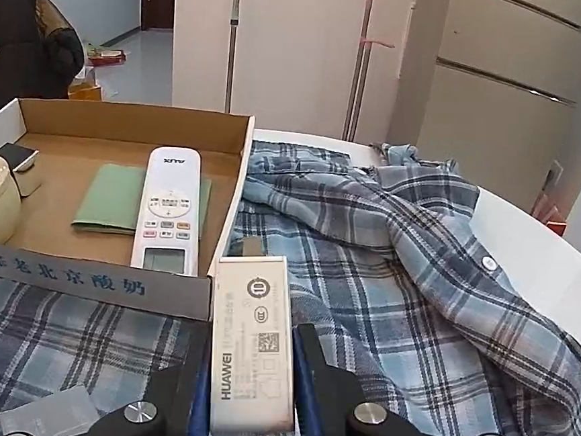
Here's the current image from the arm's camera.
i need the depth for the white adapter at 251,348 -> I'd say 0.100 m.
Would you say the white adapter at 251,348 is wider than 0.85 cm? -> yes
